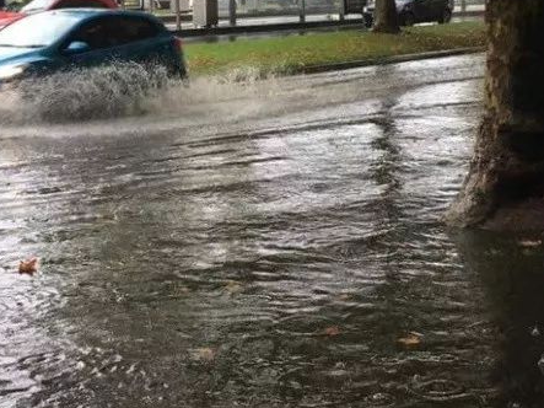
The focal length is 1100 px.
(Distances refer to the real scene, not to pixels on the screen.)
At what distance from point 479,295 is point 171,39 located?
39.0ft

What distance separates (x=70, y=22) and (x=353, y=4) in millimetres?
24143

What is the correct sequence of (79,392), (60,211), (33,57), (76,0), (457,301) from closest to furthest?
(79,392)
(457,301)
(60,211)
(33,57)
(76,0)

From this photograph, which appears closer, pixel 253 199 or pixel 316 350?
pixel 316 350

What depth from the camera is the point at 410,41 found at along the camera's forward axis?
2811 cm

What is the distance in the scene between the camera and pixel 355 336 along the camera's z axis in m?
5.82

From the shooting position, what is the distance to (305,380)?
17.1ft

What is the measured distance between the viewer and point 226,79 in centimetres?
2085

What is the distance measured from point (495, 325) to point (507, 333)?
6.3 inches

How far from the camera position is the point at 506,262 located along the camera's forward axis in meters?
7.17

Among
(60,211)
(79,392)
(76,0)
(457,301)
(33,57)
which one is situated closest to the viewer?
(79,392)

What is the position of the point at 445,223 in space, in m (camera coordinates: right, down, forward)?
(1.31, 0.15, 8.32)

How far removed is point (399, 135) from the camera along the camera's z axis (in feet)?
43.6

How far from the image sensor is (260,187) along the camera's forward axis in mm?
10152

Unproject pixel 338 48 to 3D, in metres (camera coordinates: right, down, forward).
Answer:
(1.55, -3.63, 25.67)

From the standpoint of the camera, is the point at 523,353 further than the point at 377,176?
No

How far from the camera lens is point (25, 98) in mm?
15300

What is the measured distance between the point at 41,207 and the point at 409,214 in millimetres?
3130

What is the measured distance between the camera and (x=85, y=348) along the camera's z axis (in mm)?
5765

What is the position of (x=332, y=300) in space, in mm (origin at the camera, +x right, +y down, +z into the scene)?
(353, 565, 6474)

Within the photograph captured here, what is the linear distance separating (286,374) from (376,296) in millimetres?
1386

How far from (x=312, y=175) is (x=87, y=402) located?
5.96 meters
